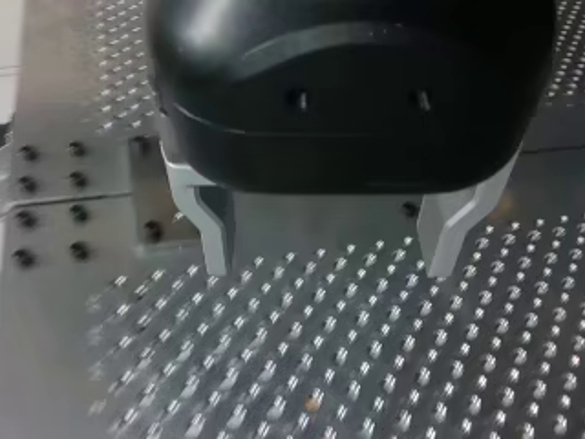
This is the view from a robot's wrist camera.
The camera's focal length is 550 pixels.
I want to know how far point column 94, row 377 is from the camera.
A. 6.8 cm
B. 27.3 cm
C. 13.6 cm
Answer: B. 27.3 cm
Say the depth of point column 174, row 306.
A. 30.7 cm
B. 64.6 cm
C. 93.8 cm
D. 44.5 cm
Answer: A. 30.7 cm
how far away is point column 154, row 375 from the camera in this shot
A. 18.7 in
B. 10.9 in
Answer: B. 10.9 in
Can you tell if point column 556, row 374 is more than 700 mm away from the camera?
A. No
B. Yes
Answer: A. No
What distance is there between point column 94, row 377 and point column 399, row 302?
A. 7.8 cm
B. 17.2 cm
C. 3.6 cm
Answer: B. 17.2 cm
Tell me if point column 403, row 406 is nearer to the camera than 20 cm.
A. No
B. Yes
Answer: A. No
